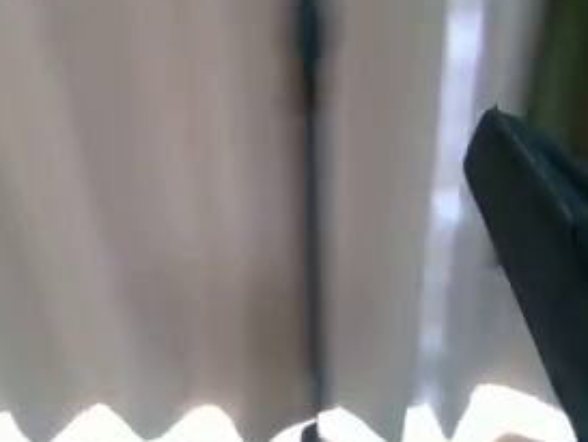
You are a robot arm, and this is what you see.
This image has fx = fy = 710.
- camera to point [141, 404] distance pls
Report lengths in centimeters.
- It's about 111.1 centimeters away.
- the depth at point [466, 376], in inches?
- It's about 45.3 inches away.
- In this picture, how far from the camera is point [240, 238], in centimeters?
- Close to 90.5 centimeters.
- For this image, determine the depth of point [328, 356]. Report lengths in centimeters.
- Estimated at 109.1 centimeters.
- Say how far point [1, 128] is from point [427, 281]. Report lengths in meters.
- About 0.592 meters, straight-line.
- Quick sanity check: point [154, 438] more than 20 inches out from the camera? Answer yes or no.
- Yes.
